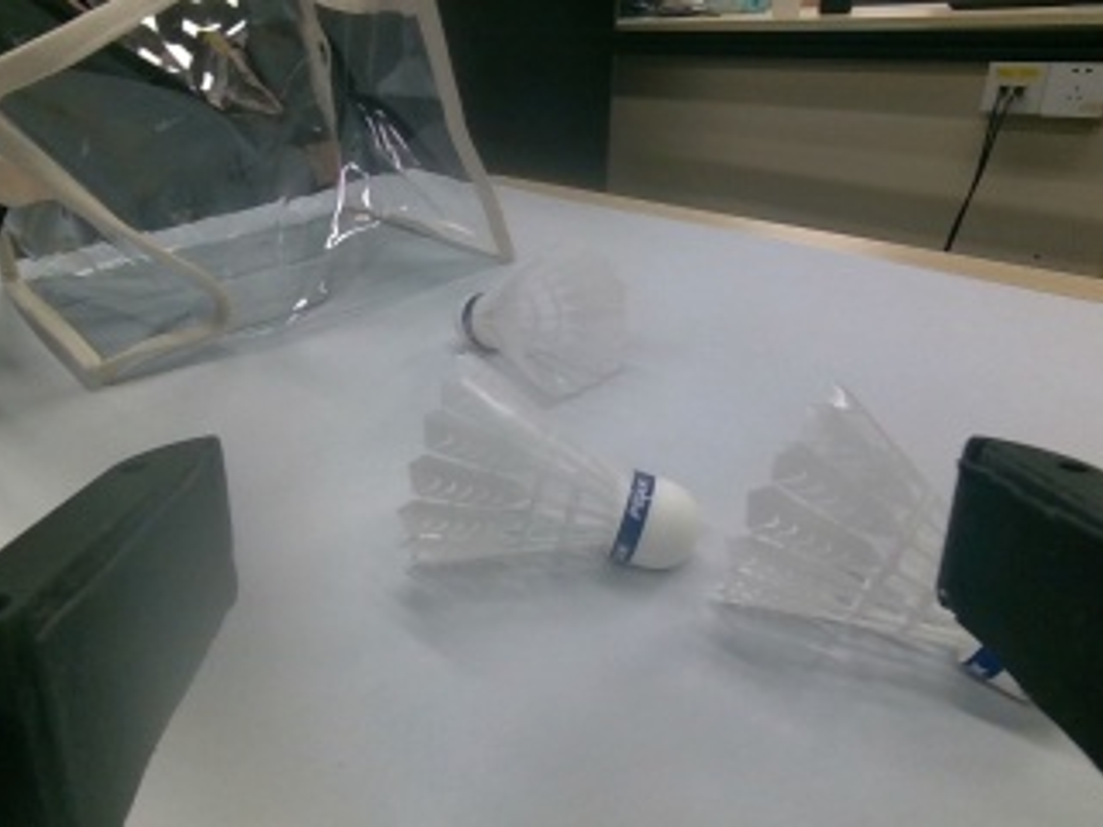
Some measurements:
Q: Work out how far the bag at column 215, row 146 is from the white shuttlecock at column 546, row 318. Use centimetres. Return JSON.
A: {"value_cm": 16.5}
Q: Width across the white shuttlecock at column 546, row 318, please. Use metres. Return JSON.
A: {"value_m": 0.059}
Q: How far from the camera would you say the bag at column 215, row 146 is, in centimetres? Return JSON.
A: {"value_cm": 32.9}
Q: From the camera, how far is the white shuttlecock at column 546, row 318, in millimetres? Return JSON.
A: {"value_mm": 321}
